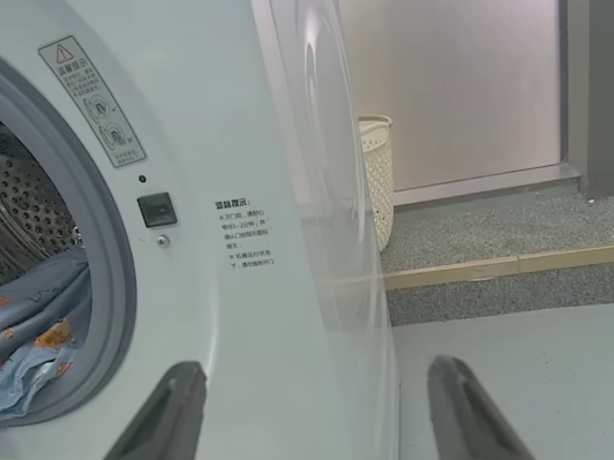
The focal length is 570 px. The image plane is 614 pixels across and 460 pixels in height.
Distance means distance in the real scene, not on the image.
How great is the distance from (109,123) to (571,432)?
2.392ft

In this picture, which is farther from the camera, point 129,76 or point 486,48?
point 486,48

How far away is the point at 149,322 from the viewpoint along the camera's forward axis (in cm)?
43.9

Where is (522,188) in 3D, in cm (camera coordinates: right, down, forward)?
(47.0, -8.9, 125.5)

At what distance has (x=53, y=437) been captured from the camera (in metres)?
0.51

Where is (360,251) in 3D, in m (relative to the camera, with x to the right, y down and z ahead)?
(0.059, 0.025, 0.632)

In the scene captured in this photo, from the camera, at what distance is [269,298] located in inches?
15.51

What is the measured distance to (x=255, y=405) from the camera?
1.418 feet

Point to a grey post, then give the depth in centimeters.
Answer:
(598, 34), 109.6 centimeters

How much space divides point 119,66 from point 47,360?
268 millimetres

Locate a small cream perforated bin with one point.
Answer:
(375, 170)

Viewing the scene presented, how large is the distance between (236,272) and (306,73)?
6.36 inches

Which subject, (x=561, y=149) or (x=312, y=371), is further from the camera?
(x=561, y=149)

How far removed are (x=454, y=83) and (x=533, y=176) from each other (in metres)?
0.27

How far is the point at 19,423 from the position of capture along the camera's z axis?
50.3cm

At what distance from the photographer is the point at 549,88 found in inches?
48.95

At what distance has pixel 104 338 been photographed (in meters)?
0.45

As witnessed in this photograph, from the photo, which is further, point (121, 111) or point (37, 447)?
point (37, 447)

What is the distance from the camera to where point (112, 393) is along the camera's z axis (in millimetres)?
477
